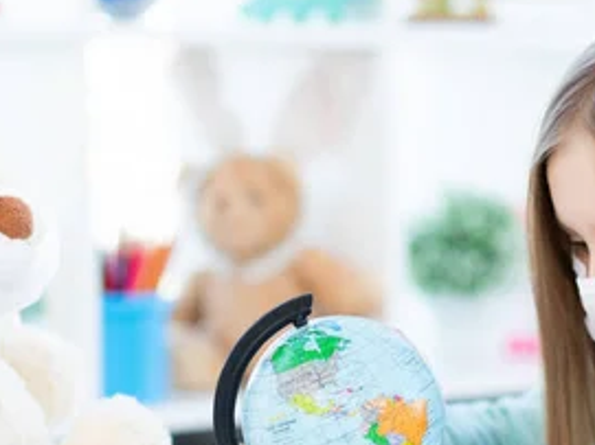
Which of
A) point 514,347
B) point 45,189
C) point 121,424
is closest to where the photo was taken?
point 121,424

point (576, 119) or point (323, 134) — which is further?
point (323, 134)

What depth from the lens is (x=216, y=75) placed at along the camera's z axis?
2371mm

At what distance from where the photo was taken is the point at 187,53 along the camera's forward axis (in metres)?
2.37

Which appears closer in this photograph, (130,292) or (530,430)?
(530,430)

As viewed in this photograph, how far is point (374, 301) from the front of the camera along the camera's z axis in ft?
7.69

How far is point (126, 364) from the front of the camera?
2241 millimetres

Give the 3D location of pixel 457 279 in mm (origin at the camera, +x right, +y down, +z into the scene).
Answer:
(249, 89, 2448)

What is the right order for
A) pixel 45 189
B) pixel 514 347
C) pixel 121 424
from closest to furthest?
pixel 121 424 → pixel 45 189 → pixel 514 347

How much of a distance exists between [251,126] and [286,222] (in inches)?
6.3

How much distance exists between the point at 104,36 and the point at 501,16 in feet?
2.38

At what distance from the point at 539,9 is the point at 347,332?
169 cm

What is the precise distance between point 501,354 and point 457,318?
110 millimetres

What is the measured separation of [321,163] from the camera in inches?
95.0

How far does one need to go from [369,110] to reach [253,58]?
0.19m

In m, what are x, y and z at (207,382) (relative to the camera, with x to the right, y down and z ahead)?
(-0.13, 0.23, 2.31)

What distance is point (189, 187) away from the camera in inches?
92.3

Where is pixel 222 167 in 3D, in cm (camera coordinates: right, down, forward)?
(-11, -8, 234)

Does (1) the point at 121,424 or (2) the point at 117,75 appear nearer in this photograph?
(1) the point at 121,424

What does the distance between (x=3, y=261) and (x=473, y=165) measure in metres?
1.61

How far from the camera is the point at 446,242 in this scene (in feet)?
8.03

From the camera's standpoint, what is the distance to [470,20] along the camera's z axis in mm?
2417

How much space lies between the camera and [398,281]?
2.34 metres
